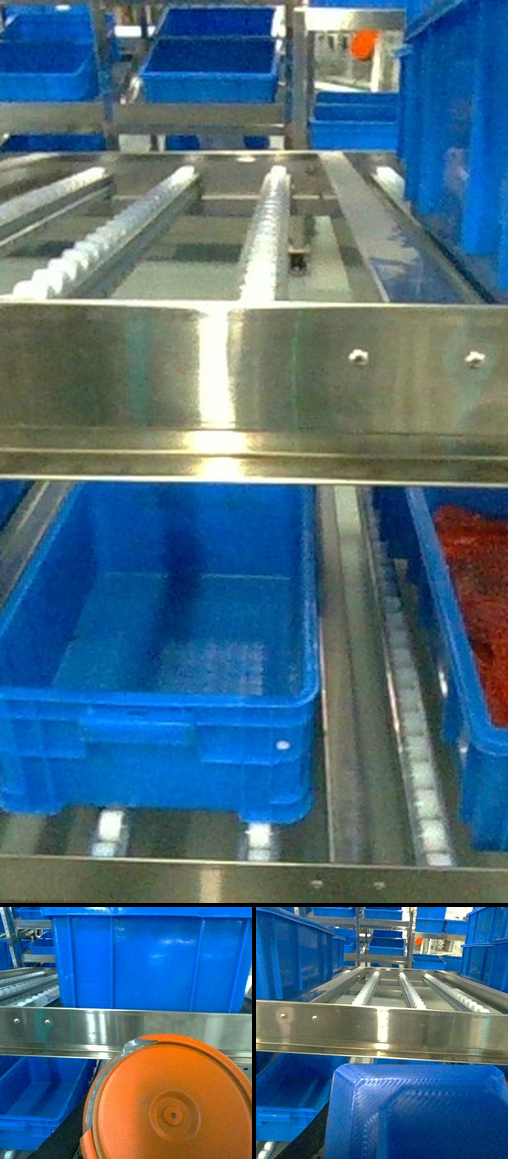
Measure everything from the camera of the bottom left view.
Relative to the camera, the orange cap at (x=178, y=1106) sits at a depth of 7.6 centimetres.
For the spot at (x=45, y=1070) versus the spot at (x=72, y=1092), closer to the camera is the spot at (x=72, y=1092).
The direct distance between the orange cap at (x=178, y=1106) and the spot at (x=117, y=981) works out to 29.7 centimetres.
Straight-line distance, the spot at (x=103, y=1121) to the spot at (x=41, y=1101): 98.2 centimetres.
